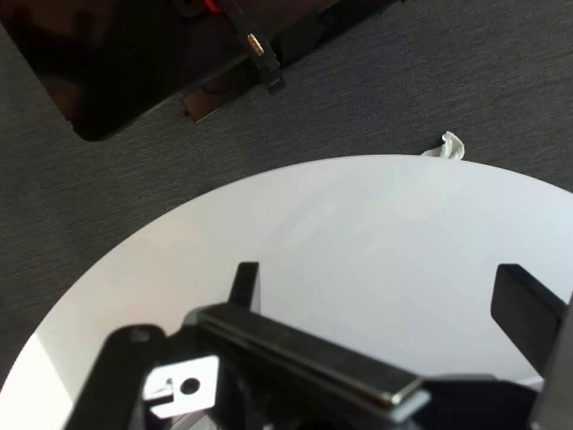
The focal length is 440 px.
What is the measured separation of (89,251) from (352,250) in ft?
3.341

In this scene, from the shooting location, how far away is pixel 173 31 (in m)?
0.406

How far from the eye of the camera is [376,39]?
112.8 cm

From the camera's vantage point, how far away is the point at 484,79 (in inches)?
44.89

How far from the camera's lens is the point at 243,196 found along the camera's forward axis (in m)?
0.470

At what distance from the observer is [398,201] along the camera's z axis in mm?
469

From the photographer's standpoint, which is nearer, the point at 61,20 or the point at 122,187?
the point at 61,20

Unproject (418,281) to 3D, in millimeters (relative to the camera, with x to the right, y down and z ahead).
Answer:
(146, 73, 479)

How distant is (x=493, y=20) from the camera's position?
1.111 metres

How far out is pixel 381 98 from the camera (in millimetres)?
1157

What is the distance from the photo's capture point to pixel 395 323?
1.589ft

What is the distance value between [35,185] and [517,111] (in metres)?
1.330

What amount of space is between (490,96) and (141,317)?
105.1cm

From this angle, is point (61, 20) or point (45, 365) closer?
point (61, 20)

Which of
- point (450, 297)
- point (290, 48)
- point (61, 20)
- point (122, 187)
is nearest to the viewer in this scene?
point (61, 20)

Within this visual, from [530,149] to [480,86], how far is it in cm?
22.4

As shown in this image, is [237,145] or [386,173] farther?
[237,145]

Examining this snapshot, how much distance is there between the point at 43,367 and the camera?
1.663 feet

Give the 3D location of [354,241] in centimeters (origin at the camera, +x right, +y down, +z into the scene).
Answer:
(7.4, 2.9, 47.5)

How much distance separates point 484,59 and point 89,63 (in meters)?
1.034

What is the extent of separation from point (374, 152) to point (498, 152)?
337 mm

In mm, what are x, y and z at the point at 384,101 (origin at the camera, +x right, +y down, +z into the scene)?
(259, -301, 1158)

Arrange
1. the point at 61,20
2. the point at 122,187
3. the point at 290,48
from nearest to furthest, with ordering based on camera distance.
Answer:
the point at 61,20
the point at 290,48
the point at 122,187
